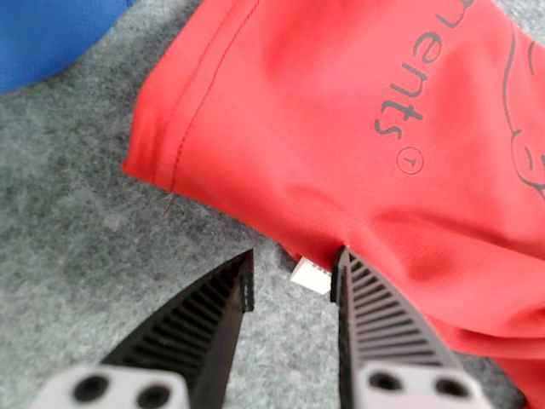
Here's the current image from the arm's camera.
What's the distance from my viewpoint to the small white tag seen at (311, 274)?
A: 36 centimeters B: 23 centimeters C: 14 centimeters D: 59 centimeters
C

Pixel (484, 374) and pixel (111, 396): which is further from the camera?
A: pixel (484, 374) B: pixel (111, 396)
A

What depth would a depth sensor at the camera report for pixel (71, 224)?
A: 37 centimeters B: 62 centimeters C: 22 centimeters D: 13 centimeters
D

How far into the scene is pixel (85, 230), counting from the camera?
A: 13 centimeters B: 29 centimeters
A

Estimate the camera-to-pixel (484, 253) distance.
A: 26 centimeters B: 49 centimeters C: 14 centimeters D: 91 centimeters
C

